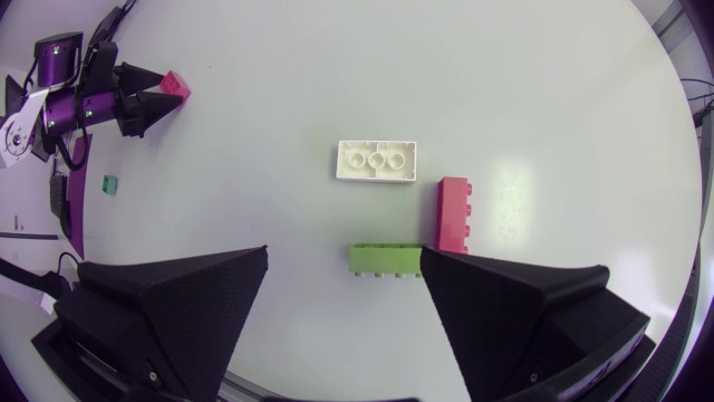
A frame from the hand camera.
Of the point at (541, 290) and the point at (501, 152), the more distant from the viewpoint is the point at (501, 152).
Depth comparison of the point at (137, 179) and the point at (339, 227): the farther is the point at (137, 179).
The point at (341, 48) sits 240 mm from the camera.
The straight-line distance between the point at (137, 179) and the point at (341, 48) is 366 mm.
By my estimate, the point at (202, 290) is 61 mm from the camera.
As the crow flies, the point at (339, 227) to the point at (541, 290) is 189 mm.
